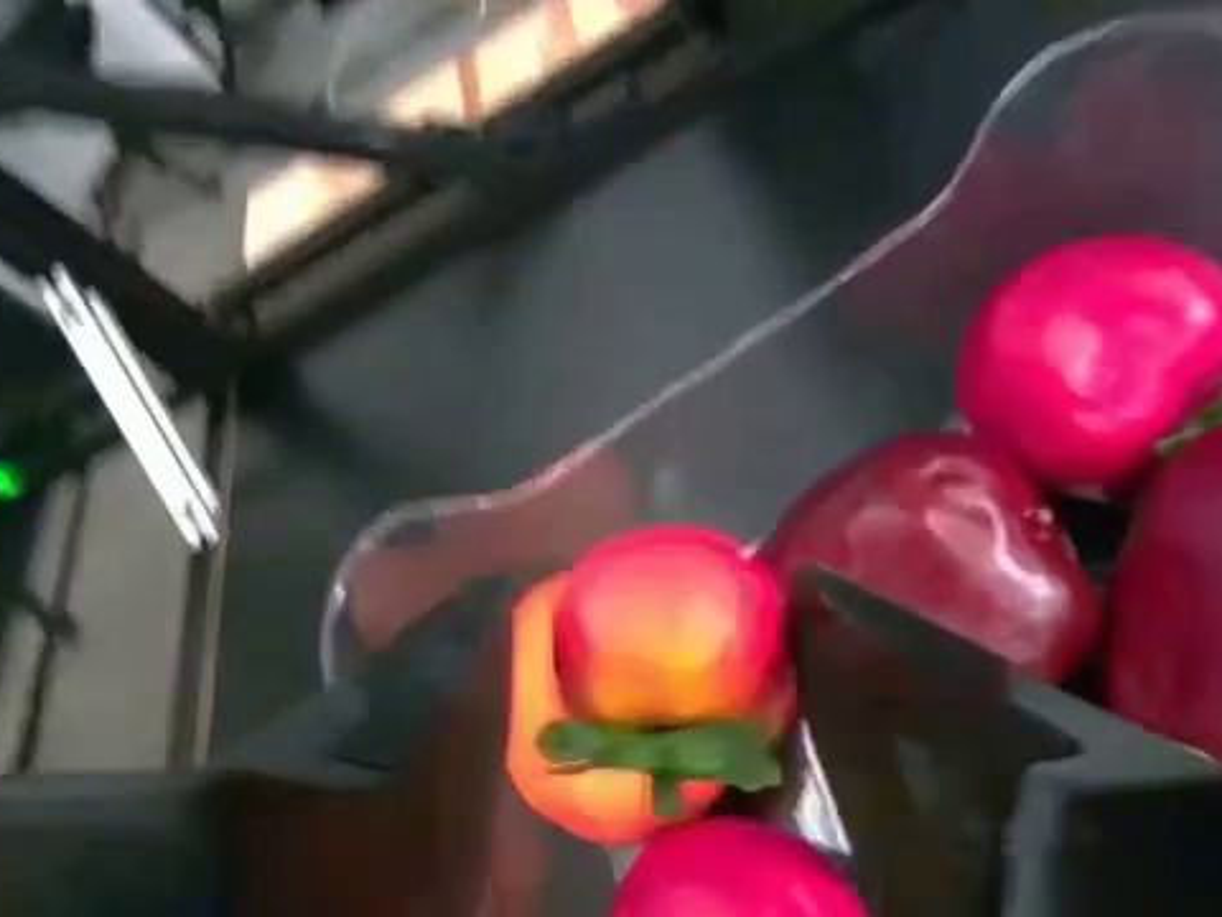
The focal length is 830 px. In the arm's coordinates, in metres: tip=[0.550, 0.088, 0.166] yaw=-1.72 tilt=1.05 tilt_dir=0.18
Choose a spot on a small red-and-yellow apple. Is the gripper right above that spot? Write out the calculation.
Small red-and-yellow apple: pixel (663, 640)
Spot straight below the gripper: (672, 604)
Error right in the image ≈ 0.002 m
Error up in the image ≈ -0.009 m
Image right, in the arm's axes = (cos(yaw), sin(yaw)) = (cos(-1.72), sin(-1.72)) = (-0.149, -0.989)
Image up, in the arm's axes = (-sin(yaw), cos(yaw)) = (0.989, -0.149)
Move = error right * image right + error up * image up = 0.002 * (-0.149, -0.989) + (-0.009) * (0.989, -0.149) = (-0.009, -0.001) m
Target = tip + move = (0.550, 0.088) + (-0.009, -0.001) = (0.541, 0.087) m
Length of the move = sqrt((-0.009)^2 + (-0.001)^2) = 0.009 m
Lined up (within 0.02 m)? 0.009 < 0.02, so yes
